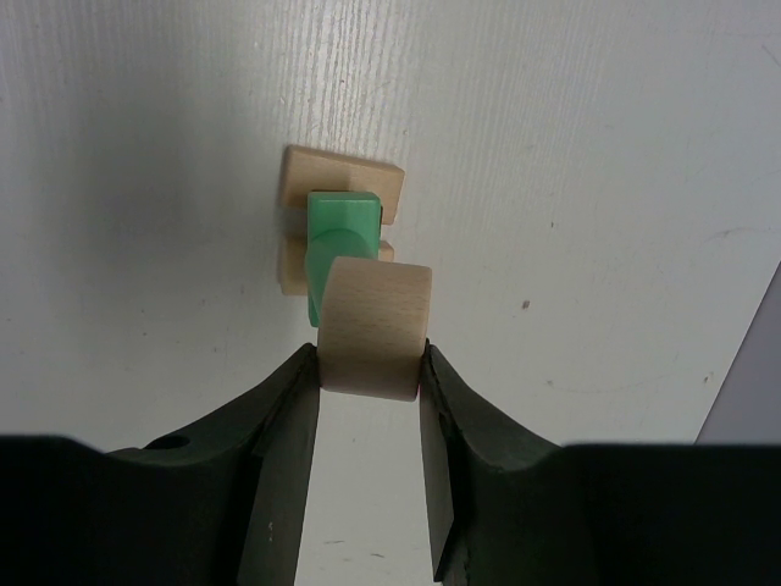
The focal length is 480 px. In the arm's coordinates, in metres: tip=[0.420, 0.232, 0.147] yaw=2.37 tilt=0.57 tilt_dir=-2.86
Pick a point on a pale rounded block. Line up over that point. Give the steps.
Pale rounded block: at (375, 302)
Where the gripper would land: (370, 353)
Gap right in the picture ~ 0.000 m
Gap up in the picture ~ 0.020 m
Picture right, in the arm's axes = (cos(yaw), sin(yaw)) = (cos(2.37), sin(2.37)) = (-0.717, 0.697)
Picture up, in the arm's axes = (-sin(yaw), cos(yaw)) = (-0.697, -0.717)
Move = gap right * picture right + gap up * picture up = 0.000 * (-0.717, 0.697) + 0.020 * (-0.697, -0.717) = (-0.014, -0.014) m
Target = tip + move = (0.420, 0.232) + (-0.014, -0.014) = (0.406, 0.218) m
Distance to move = sqrt((-0.014)**2 + (-0.014)**2) = 0.01980 m
Lined up before moving (within 0.02 m)? 0.01980 < 0.02, so yes
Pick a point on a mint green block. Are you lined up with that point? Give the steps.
Mint green block: at (343, 228)
Where the gripper would land: (370, 353)
Gap right in the picture ~ 0.007 m (measured in the arm's xy plane; from this camera angle, the point appears left of the landing spot)
Gap up in the picture ~ 0.022 m
Picture right, in the arm's axes = (cos(yaw), sin(yaw)) = (cos(2.37), sin(2.37)) = (-0.717, 0.697)
Picture up, in the arm's axes = (-sin(yaw), cos(yaw)) = (-0.697, -0.717)
Move = gap right * picture right + gap up * picture up = 0.007 * (-0.717, 0.697) + 0.022 * (-0.697, -0.717) = (-0.020, -0.011) m
Target = tip + move = (0.420, 0.232) + (-0.020, -0.011) = (0.400, 0.221) m
Distance to move = sqrt((-0.020)**2 + (-0.011)**2) = 0.023 m
Lined up (within 0.02 m)? 0.023 >= 0.02, so no
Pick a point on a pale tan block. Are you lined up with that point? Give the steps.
Pale tan block: at (310, 170)
Where the gripper would land: (370, 353)
Gap right in the picture ~ 0.000 m
Gap up in the picture ~ 0.040 m
Picture right, in the arm's axes = (cos(yaw), sin(yaw)) = (cos(2.37), sin(2.37)) = (-0.717, 0.697)
Picture up, in the arm's axes = (-sin(yaw), cos(yaw)) = (-0.697, -0.717)
Move = gap right * picture right + gap up * picture up = 0.000 * (-0.717, 0.697) + 0.040 * (-0.697, -0.717) = (-0.028, -0.029) m
Target = tip + move = (0.420, 0.232) + (-0.028, -0.029) = (0.392, 0.203) m
Distance to move = sqrt((-0.028)**2 + (-0.029)**2) = 0.040 m
Lined up (within 0.02 m)? 0.040 >= 0.02, so no
